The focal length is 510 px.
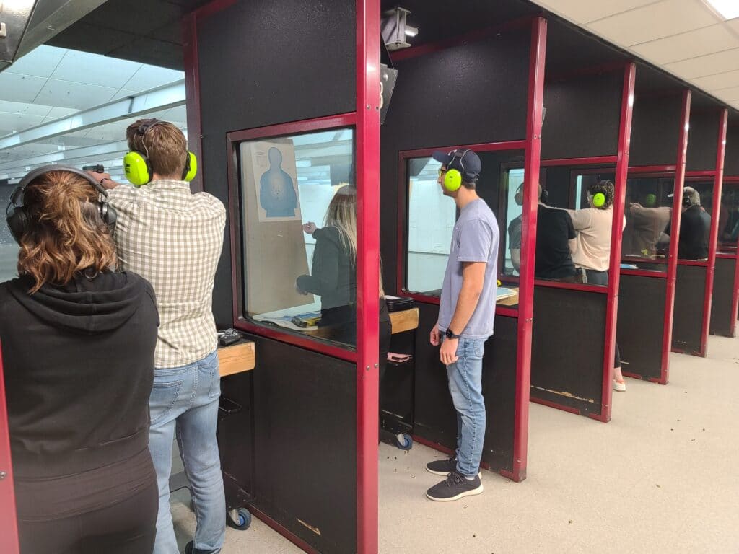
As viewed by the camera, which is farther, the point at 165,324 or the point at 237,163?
the point at 237,163

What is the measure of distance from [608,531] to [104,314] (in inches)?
93.2

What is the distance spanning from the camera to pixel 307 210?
221 cm

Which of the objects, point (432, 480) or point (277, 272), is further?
point (432, 480)

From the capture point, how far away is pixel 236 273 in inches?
94.3

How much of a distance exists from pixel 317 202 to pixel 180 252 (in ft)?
2.39

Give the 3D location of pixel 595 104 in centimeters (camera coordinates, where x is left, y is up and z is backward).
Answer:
(-156, 118, -354)

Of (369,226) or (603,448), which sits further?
(603,448)

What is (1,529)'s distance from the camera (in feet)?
3.25

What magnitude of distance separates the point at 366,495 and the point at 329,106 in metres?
1.44

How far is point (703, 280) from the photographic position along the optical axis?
5109 mm

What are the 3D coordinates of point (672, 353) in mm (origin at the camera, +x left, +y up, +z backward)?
(-3126, -792, -5297)

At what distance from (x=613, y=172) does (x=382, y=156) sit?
1.67 metres

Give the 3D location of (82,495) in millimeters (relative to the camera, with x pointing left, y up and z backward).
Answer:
(640, -488, -1146)

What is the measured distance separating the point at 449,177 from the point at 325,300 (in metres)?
0.85

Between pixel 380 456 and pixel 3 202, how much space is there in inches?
853

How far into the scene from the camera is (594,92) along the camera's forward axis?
3.56 meters

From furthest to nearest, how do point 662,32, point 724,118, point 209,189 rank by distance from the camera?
point 724,118 → point 662,32 → point 209,189

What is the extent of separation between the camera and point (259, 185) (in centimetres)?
228

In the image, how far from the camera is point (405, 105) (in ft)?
10.3

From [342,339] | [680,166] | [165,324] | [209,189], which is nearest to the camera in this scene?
[165,324]

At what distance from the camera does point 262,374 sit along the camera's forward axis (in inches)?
91.0

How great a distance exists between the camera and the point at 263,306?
2.39m
